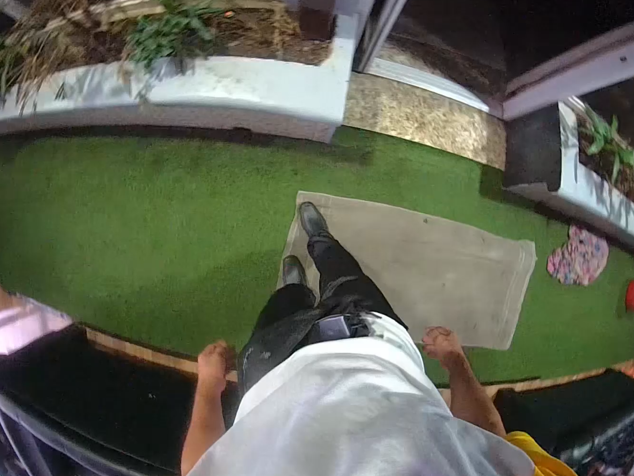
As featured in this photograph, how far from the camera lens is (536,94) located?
41.24 inches

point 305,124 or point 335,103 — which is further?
point 305,124

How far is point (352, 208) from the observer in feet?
4.395

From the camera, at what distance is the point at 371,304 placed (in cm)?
54.7

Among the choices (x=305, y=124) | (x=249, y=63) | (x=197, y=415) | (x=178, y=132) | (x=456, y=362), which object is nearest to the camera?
(x=197, y=415)

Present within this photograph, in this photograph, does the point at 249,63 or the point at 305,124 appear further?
the point at 305,124

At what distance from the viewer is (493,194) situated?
1366 mm

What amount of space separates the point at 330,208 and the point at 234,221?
43.5 cm

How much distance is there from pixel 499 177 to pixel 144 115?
1.746 m

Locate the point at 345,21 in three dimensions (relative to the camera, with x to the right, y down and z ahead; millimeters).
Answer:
(102, -712, 778)

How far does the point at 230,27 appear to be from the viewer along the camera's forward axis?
0.791 m

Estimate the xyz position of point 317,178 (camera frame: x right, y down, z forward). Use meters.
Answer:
(0.002, -0.264, 1.293)

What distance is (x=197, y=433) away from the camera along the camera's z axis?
385mm

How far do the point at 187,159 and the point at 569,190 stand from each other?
1.742 meters

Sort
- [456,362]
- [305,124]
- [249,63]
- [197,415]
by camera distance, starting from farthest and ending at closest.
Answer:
[305,124] > [249,63] > [456,362] > [197,415]

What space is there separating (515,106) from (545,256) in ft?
3.008

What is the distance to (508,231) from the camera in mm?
1392

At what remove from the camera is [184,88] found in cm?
78.4

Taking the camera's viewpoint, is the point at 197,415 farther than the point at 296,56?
No

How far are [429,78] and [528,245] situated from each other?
3.547 feet

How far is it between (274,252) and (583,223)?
78.34 inches

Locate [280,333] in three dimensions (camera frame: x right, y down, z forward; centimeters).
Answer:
(-6.4, 16.8, 49.8)

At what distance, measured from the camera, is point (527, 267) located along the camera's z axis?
139.9 centimetres
